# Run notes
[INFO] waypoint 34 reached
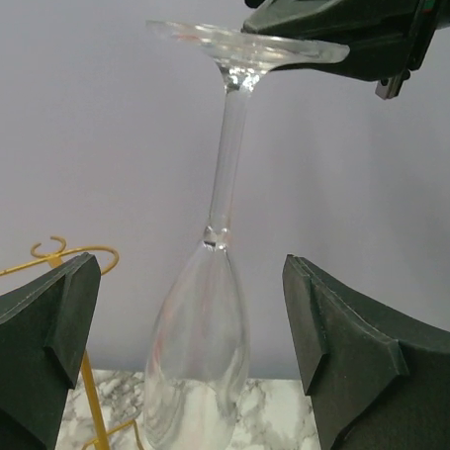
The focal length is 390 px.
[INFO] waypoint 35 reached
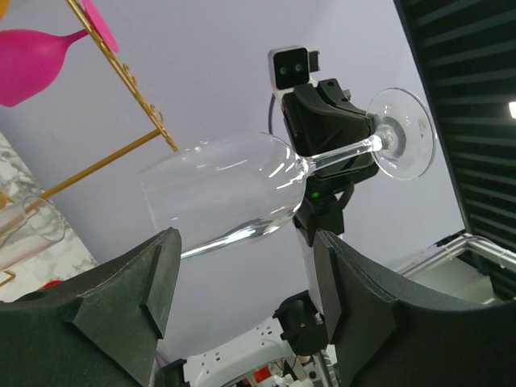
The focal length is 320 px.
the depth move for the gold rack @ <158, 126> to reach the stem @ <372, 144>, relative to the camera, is closer
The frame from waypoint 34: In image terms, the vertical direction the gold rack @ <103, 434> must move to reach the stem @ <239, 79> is up.
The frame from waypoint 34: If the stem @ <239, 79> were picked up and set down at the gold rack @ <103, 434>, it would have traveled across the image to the left.
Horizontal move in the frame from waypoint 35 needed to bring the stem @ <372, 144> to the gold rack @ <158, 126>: left.
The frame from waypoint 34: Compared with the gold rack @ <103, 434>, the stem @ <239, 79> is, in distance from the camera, closer.
